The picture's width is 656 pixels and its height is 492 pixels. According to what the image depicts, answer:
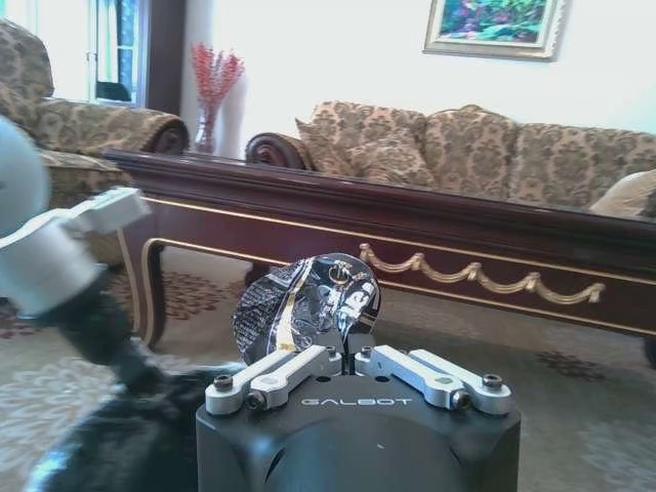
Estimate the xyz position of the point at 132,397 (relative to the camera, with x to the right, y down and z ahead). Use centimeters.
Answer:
(-16.5, 12.9, 34.5)

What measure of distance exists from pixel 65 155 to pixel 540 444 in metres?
1.580

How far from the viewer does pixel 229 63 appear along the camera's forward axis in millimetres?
2917

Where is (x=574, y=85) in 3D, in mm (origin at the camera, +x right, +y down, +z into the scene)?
(1555, -1010, 2459)

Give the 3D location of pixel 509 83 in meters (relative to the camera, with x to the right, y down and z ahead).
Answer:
(1.197, -1.060, 2.552)

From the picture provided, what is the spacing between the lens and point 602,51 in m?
2.394

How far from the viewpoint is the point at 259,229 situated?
2.910ft

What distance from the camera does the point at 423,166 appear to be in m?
2.335

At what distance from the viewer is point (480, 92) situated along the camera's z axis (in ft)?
8.550

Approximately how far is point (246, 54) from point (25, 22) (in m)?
1.662

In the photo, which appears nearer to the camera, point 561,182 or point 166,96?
point 561,182

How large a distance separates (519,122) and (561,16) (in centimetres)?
63.7

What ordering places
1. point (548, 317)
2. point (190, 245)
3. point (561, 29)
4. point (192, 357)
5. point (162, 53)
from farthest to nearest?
point (162, 53), point (561, 29), point (192, 357), point (190, 245), point (548, 317)

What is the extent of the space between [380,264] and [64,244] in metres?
0.620

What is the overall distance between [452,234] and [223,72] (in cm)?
266.8

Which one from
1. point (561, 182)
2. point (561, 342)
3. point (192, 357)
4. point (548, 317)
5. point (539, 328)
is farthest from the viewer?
point (561, 182)

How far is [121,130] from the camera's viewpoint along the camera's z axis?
1614 mm

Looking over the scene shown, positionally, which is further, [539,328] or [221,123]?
[221,123]

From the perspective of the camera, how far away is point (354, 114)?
254.1 cm

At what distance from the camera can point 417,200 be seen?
30.00 inches

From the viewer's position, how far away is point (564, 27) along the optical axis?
2.424 metres

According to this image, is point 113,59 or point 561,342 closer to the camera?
point 561,342

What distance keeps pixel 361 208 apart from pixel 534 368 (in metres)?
0.863
